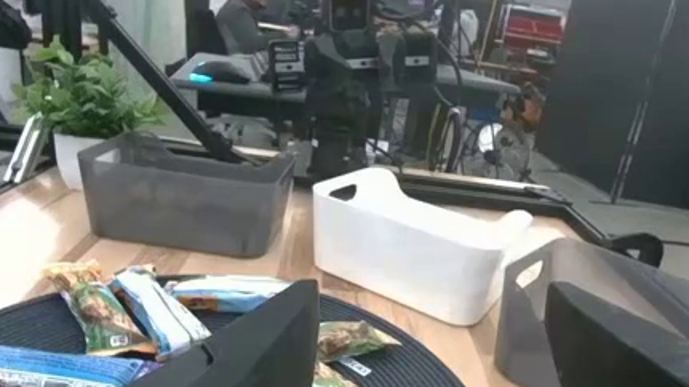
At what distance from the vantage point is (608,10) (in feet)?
12.196

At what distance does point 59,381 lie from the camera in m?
0.312

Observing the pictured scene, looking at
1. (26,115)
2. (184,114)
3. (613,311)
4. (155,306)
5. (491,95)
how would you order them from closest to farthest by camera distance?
1. (613,311)
2. (155,306)
3. (26,115)
4. (184,114)
5. (491,95)

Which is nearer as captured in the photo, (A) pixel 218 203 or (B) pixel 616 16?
(A) pixel 218 203

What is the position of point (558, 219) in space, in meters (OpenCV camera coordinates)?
(0.327, 0.040, 0.767)

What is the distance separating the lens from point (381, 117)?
0.723m

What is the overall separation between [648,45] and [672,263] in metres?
1.532

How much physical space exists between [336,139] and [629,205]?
12.051 ft

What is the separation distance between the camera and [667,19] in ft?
10.863

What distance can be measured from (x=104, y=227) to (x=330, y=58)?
283 millimetres

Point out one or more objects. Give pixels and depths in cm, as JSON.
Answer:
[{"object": "bars", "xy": [114, 322], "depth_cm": 37.0}]

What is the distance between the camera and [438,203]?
30.50 inches

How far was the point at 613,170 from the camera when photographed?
3.676 metres

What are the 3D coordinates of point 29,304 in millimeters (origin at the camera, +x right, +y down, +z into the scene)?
(-237, 84, 407)

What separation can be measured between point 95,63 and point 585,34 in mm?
4109

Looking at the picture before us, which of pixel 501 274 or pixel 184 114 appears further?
pixel 184 114

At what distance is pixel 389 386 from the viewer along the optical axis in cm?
36.2

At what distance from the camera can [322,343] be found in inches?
14.62
